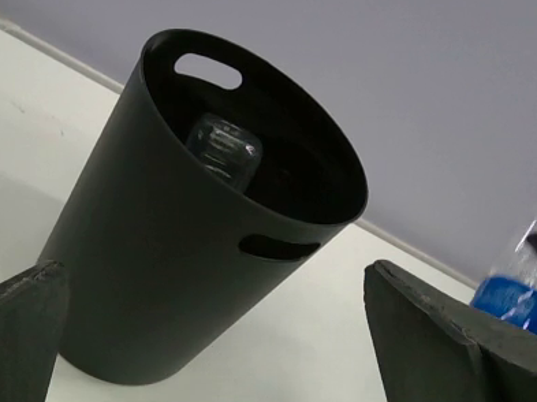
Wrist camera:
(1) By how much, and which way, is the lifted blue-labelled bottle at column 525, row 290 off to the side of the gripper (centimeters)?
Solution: right by 22.9
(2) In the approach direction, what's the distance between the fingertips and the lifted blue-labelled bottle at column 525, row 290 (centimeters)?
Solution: 12.8
